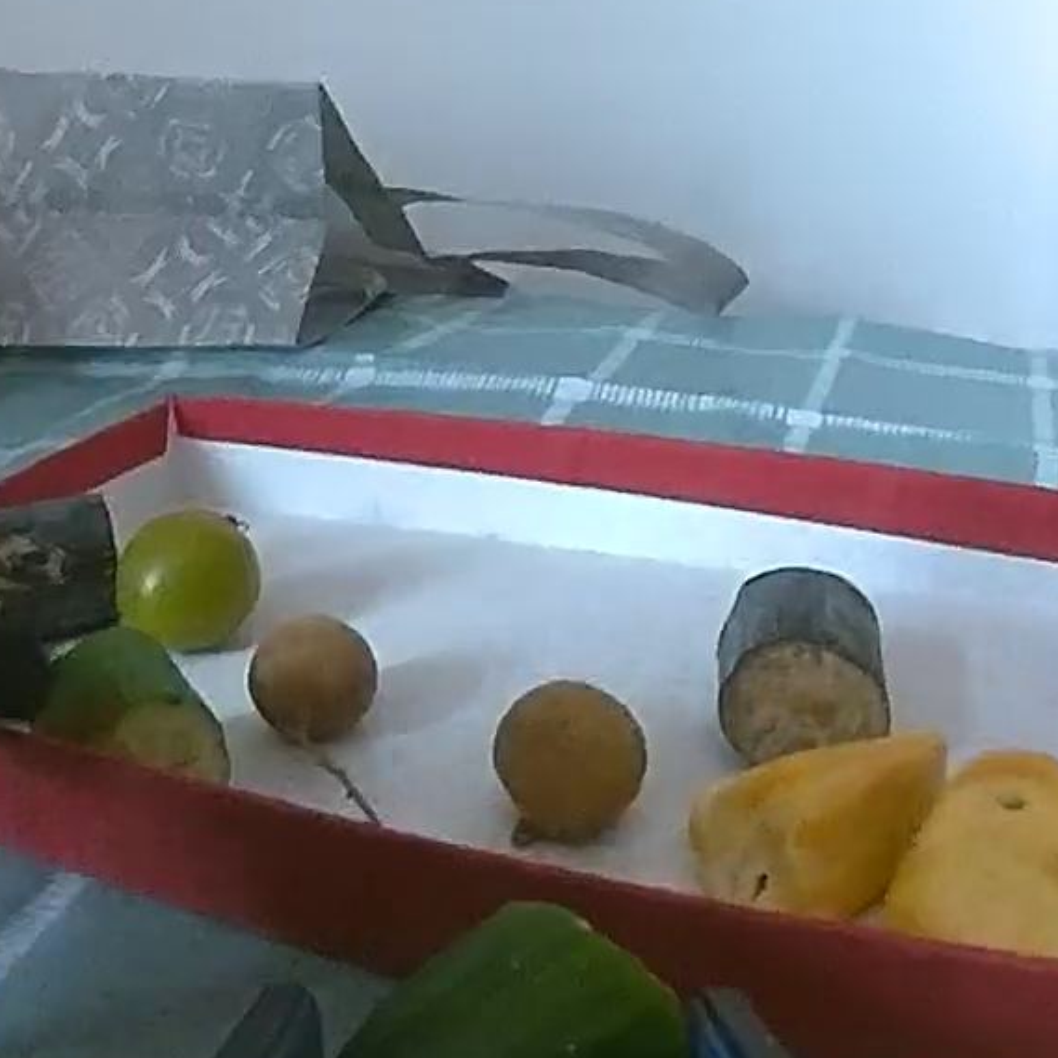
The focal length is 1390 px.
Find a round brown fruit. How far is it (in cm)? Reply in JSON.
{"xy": [566, 753], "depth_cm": 26.1}
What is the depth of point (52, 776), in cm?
24.5
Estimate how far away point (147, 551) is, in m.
0.325
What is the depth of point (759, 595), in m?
0.289
